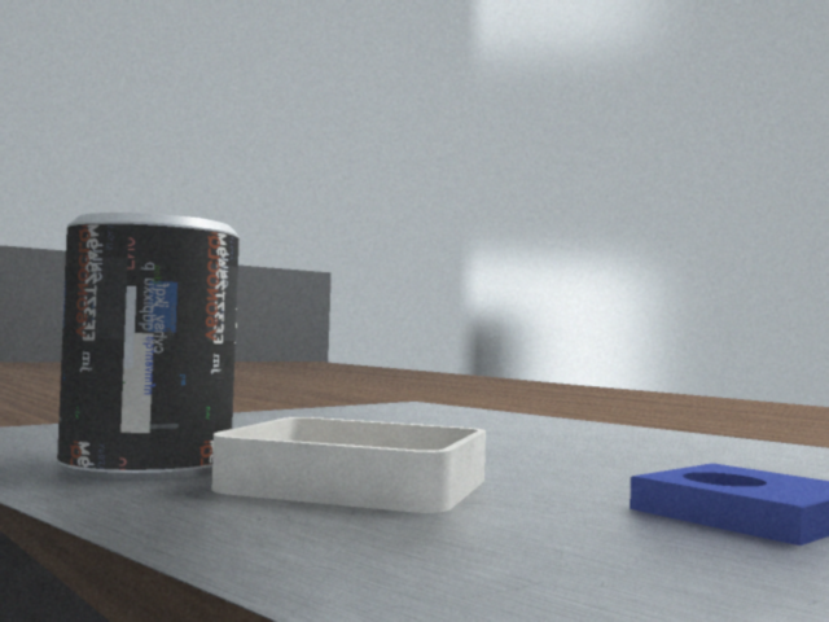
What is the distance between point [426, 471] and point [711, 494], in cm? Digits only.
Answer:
10
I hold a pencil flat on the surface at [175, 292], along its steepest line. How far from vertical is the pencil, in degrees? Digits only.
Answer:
0
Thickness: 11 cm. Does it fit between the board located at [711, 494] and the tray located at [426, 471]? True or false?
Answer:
false
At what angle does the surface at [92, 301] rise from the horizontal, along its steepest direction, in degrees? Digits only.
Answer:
90
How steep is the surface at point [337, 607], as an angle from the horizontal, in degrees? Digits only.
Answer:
0
